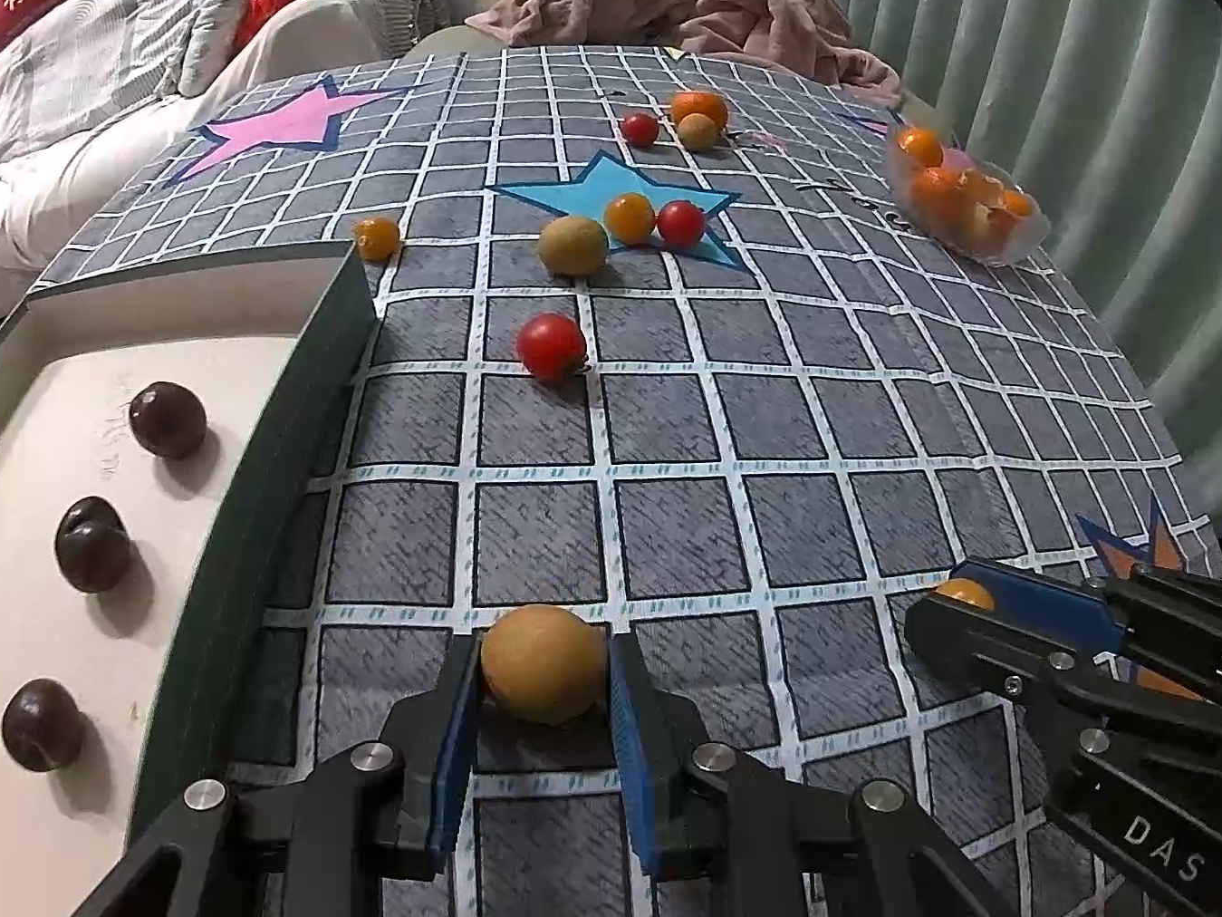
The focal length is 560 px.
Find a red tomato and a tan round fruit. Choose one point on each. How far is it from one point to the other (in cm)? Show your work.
Red tomato: at (551, 346), depth: about 16.7 cm
Tan round fruit: at (544, 665), depth: about 10.6 cm
Offset in the image plane: about 8.0 cm
Depth offset = 16.7 - 10.6 = 6.1 cm
Straight-line distance = sqrt(offset in the image plane^2 + depth offset^2) = sqrt(8.0^2 + 6.1^2) = 10.1 cm
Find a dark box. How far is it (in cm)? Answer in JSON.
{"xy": [286, 468], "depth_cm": 14.2}
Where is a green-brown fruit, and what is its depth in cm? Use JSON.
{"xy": [573, 244], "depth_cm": 19.6}
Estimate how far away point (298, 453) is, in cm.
14.9
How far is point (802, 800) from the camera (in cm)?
7.0
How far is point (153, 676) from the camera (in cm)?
12.1
